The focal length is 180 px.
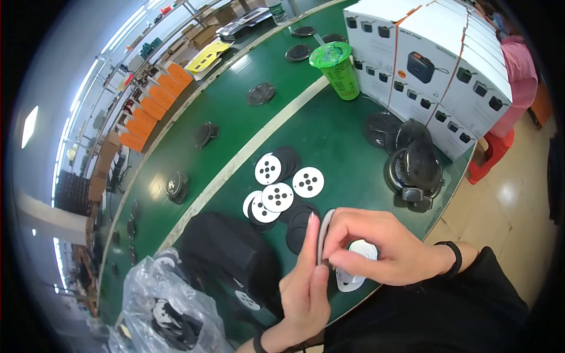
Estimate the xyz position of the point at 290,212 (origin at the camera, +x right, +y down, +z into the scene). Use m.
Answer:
(0.003, 0.060, 0.349)

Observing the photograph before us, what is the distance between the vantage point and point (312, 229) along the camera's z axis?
0.152 metres

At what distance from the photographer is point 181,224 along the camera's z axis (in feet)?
1.452

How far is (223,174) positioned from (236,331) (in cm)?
41.3

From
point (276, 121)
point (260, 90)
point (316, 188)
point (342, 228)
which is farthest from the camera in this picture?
point (260, 90)

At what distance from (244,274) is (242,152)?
11.13 inches

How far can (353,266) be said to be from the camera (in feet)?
0.413

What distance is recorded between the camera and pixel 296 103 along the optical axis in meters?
0.424

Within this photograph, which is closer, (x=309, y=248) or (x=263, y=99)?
(x=309, y=248)

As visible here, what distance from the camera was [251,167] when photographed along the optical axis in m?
0.413

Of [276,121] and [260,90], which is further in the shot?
[260,90]

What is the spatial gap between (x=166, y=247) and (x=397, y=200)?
632mm

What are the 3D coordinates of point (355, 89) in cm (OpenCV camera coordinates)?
(15.0, -20.7, 34.5)

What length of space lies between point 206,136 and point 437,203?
1.988 feet

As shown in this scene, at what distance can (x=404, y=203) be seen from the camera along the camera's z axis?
0.286 m

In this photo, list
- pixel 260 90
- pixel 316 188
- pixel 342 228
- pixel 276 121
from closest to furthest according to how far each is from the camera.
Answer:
pixel 342 228, pixel 316 188, pixel 276 121, pixel 260 90

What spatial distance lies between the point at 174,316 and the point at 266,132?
552 mm

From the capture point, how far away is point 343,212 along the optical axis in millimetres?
145

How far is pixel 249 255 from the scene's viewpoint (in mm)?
296

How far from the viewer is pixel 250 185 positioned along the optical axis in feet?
1.317

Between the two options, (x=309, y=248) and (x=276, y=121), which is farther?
(x=276, y=121)

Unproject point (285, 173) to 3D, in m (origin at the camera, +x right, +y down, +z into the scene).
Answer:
(-0.006, -0.016, 0.364)

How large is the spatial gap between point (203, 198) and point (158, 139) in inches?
17.27
